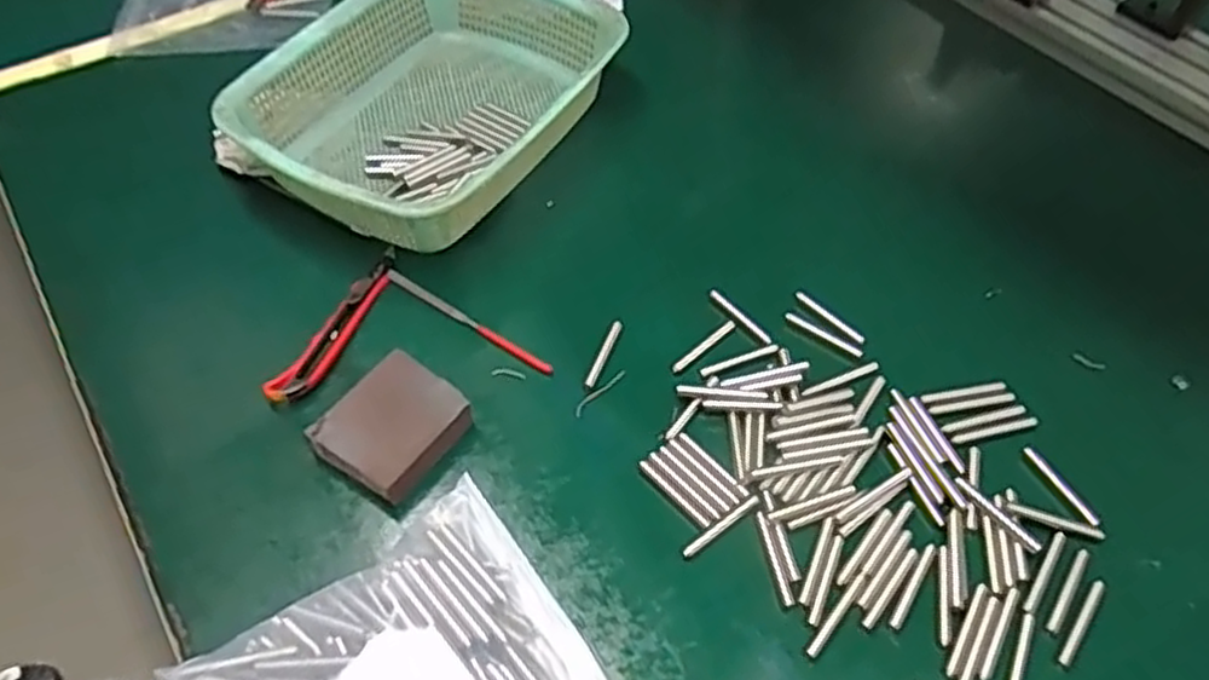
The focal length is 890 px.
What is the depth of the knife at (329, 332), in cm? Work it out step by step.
Edges: (395, 259), (267, 400)
True size across the view ~ 13.4 cm
Apparent size = sqrt((395 - 267)**2 + (400 - 259)**2) = 190 px
Distance = focal length * true size / apparent size = 890 * 13.4 / 190 = 62.8 cm
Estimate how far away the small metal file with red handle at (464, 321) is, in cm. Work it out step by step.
Edges: (387, 272), (552, 373)
True size across the view ~ 13.7 cm
Apparent size = sqrt((552 - 387)**2 + (373 - 272)**2) = 193 px
Distance = focal length * true size / apparent size = 890 * 13.7 / 193 = 63.2 cm
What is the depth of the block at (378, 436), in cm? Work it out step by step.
Edges: (435, 373), (345, 474)
True size across the view ~ 8.6 cm
Apparent size = sqrt((435 - 345)**2 + (474 - 373)**2) = 135 px
Distance = focal length * true size / apparent size = 890 * 8.6 / 135 = 56.7 cm
